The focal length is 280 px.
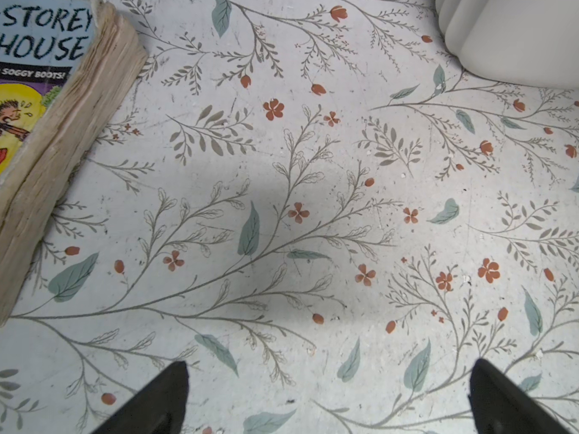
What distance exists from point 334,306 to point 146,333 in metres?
0.119

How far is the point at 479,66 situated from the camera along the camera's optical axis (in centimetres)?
20.6

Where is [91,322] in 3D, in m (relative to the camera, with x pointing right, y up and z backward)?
(-0.119, -0.061, -0.194)

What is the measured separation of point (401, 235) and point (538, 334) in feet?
0.384

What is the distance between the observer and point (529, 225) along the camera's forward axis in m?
0.199

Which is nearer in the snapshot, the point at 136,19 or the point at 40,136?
the point at 40,136

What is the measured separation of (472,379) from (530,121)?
23.3 cm

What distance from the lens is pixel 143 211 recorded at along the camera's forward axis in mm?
209

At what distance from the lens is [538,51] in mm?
178

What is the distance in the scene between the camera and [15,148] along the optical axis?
7.35 inches

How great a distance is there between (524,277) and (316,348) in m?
0.161

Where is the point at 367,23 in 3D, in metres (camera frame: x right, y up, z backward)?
(0.070, 0.158, -0.242)

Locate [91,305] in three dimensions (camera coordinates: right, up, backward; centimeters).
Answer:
(-12.0, -5.2, -19.6)

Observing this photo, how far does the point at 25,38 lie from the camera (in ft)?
0.680

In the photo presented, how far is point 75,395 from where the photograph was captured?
186 mm

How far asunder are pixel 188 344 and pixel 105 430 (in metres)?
0.122

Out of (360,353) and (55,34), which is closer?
(360,353)

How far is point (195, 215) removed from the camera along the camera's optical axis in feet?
0.680

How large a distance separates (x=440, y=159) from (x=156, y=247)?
0.216 metres

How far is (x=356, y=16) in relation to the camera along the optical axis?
0.243 m

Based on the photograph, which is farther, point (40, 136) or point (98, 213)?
point (98, 213)
